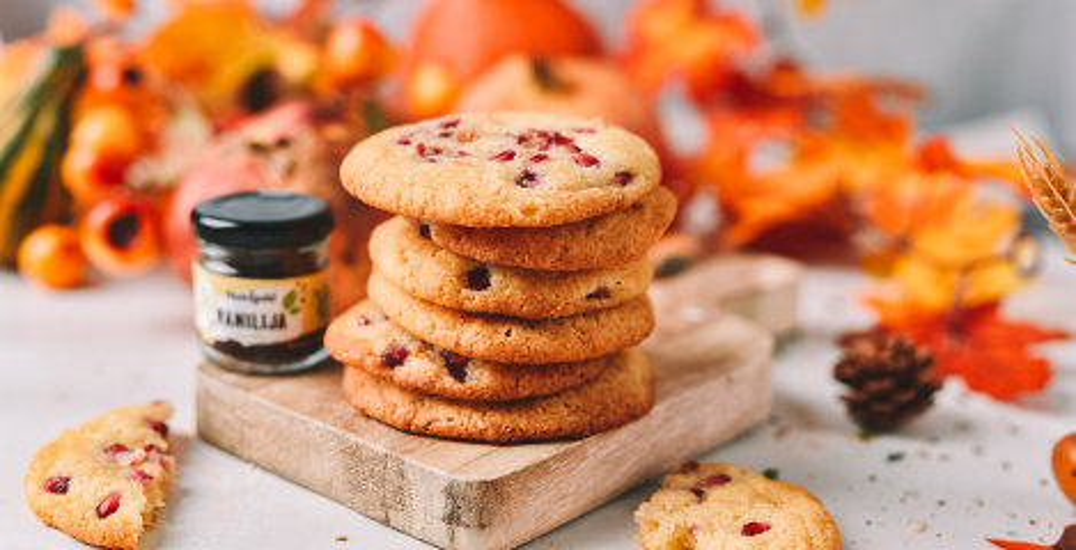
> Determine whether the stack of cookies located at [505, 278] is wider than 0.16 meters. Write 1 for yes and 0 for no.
0
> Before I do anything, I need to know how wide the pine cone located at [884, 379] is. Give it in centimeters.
3.5 centimeters.
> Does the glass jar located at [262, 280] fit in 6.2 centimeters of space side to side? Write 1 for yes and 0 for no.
1
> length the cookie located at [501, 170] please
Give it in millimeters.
91 millimeters.
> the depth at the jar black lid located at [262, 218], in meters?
0.548 meters.
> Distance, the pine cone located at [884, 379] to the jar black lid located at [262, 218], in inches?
8.2 inches.
